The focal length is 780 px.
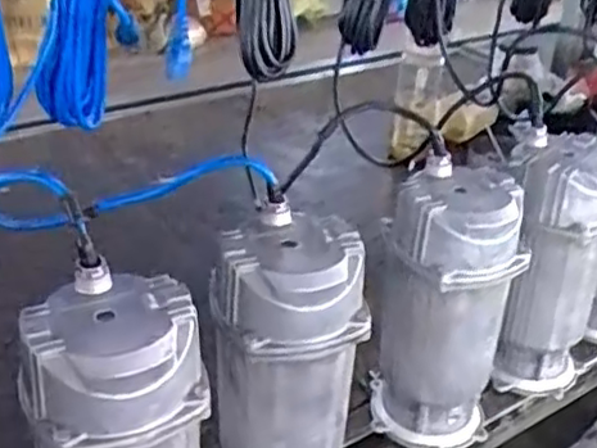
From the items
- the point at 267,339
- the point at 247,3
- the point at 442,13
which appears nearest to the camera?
the point at 267,339

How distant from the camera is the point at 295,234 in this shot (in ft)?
2.235

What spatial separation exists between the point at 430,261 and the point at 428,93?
2.784 ft

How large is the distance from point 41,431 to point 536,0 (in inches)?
39.11

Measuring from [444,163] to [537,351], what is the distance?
0.274 m

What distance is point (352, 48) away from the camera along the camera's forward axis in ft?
3.432

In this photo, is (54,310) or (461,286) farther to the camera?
(461,286)

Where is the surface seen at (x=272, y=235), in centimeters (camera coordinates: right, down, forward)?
(-2.2, 1.0, 67.5)

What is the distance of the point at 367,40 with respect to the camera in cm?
103.4

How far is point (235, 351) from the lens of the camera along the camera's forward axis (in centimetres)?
65.5

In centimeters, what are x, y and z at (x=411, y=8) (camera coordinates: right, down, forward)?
(15.9, -30.4, 109.8)

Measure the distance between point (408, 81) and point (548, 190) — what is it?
70.6 centimetres

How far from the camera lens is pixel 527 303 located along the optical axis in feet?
2.908

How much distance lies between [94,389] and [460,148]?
1193mm

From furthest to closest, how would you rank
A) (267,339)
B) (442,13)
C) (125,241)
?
(125,241)
(442,13)
(267,339)

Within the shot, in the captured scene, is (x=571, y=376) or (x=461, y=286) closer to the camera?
(x=461, y=286)

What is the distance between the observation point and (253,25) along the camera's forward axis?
2.943 feet

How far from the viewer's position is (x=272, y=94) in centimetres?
171.8

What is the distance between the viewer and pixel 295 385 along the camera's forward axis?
669mm

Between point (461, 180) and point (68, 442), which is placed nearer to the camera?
point (68, 442)

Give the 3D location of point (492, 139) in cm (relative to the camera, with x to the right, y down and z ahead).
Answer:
(39.6, -17.3, 159.5)

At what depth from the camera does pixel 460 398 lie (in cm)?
83.4
